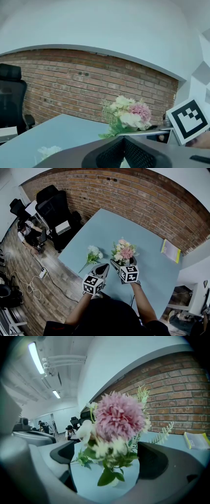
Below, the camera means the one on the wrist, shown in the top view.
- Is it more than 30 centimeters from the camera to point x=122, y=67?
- Yep
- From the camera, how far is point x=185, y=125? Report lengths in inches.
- Approx. 2.3 inches
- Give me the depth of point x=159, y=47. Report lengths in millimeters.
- Approx. 593 millimeters
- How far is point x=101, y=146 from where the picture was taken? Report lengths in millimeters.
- Approx. 65 millimeters
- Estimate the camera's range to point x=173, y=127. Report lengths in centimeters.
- Approx. 7.1 centimeters
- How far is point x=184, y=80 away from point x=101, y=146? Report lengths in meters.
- Approx. 1.023 meters
